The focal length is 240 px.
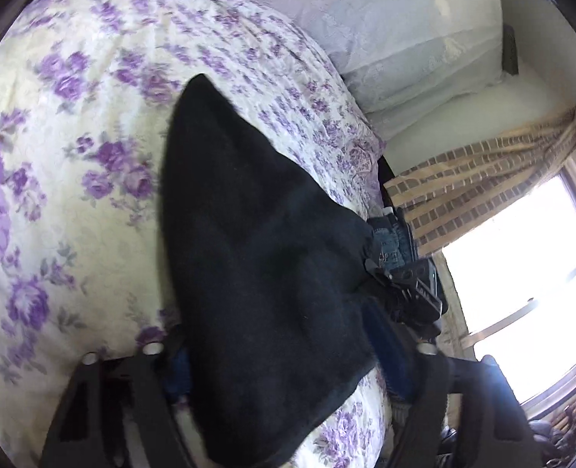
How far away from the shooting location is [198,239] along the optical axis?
4.51 inches

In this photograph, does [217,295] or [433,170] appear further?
[433,170]

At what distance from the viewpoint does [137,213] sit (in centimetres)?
9.6

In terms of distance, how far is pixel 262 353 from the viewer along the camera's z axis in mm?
114

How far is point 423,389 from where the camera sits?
50 millimetres

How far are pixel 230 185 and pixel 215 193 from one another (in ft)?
0.049

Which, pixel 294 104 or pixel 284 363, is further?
pixel 294 104

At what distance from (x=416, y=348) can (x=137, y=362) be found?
99 millimetres

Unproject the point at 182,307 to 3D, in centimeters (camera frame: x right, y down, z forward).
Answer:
(-4.7, 3.3, 9.5)

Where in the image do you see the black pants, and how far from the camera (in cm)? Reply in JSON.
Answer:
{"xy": [263, 265], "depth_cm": 14.8}

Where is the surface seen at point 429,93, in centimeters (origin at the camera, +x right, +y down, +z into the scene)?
(64.0, -64.6, 79.0)

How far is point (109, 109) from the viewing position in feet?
0.306

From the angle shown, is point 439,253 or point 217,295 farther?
point 439,253

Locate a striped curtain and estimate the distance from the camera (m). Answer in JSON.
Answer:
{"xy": [478, 180], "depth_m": 0.670}

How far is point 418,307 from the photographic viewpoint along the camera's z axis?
0.268 meters

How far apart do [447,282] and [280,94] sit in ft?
3.431

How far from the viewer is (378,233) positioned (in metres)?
0.571

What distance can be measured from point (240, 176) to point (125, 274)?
0.103m

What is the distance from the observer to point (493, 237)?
81.7 cm

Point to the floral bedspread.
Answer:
(63, 173)
